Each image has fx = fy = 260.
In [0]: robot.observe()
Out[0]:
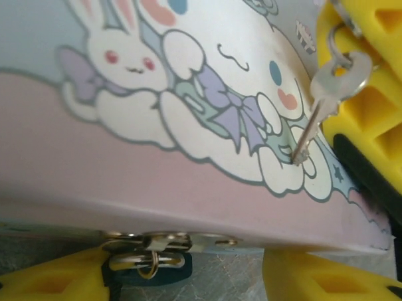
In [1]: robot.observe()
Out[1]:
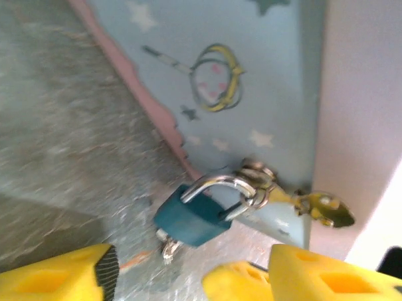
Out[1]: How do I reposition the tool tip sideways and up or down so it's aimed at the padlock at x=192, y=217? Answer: right 0.0 cm, up 0.9 cm
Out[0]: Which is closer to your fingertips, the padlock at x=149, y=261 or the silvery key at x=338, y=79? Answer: the padlock
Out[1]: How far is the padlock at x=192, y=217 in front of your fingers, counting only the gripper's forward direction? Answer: roughly 1.0 cm
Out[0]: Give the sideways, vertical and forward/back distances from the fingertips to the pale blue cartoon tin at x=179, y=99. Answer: left 0.2 cm, up 6.1 cm, back 2.2 cm
